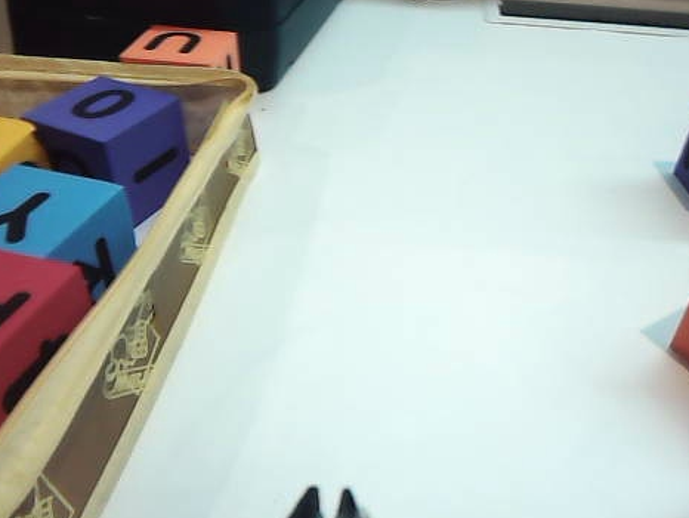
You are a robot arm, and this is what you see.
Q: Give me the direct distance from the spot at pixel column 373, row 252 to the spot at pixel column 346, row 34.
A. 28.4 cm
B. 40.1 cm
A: A
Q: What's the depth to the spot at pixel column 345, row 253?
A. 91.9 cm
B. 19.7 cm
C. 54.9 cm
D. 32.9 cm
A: D
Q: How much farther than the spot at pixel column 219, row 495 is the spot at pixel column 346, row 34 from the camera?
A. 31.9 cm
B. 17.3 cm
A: A
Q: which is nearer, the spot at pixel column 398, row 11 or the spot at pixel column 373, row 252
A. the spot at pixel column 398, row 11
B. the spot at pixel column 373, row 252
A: B
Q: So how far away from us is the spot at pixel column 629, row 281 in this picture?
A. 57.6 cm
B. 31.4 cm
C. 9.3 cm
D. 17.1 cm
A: B
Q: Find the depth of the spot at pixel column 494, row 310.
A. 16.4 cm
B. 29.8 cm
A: B
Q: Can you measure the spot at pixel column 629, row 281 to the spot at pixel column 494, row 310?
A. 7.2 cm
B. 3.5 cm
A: A
